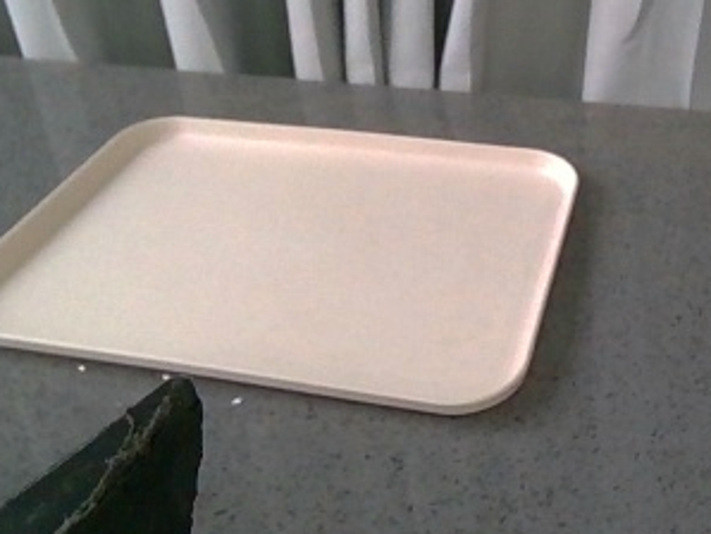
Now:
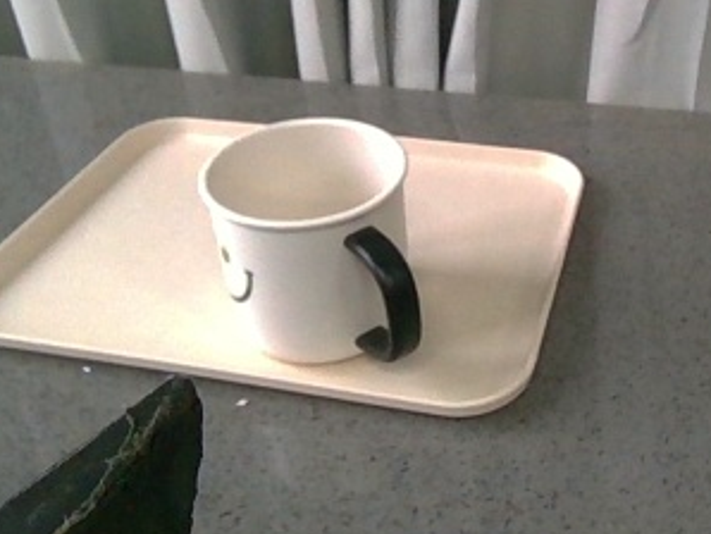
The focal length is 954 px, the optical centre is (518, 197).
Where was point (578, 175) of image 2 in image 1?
[573, 173]
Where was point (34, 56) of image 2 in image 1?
[29, 55]
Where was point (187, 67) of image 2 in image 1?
[182, 67]
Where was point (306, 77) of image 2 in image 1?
[301, 76]
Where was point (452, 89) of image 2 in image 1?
[447, 87]
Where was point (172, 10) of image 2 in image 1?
[168, 9]
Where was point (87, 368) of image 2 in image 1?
[81, 367]
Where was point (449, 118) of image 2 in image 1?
[445, 116]
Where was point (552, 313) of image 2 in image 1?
[546, 311]
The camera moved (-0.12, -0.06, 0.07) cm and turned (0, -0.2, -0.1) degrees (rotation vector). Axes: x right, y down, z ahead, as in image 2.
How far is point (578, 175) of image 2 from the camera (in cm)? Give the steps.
Match in image 1: (573, 173)
Lens distortion: small
With the camera's turn undone = (573, 173) rotated by (0, 0.2, 0.1) degrees = (576, 173)
Disparity in x = 576 - 578 = -2 px, too small to triangulate
Depth by eye: about 57.3 cm
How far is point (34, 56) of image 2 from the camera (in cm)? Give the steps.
Match in image 1: (29, 55)
Lens distortion: small
With the camera's turn undone = (29, 55) rotated by (0, 0.2, 0.1) degrees = (33, 54)
Disparity in y = 54 - 56 = -2 px, too small to triangulate
Depth by eye: about 75.9 cm
